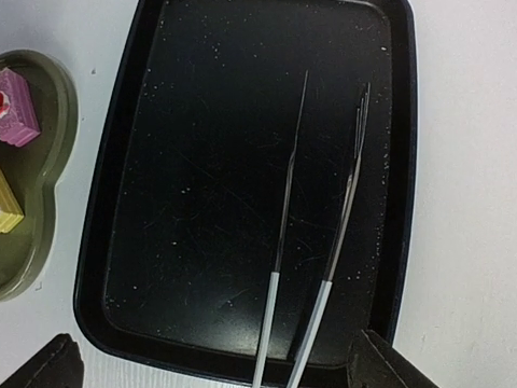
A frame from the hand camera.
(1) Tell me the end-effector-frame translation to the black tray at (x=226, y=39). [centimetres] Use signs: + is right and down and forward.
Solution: 1.2, -5.2, 26.7
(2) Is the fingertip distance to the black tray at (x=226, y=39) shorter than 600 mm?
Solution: Yes
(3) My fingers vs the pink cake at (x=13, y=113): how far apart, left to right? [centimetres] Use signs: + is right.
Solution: -17.2
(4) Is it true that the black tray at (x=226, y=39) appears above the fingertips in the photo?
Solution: Yes
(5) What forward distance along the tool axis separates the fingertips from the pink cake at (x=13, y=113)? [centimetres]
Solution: 21.6
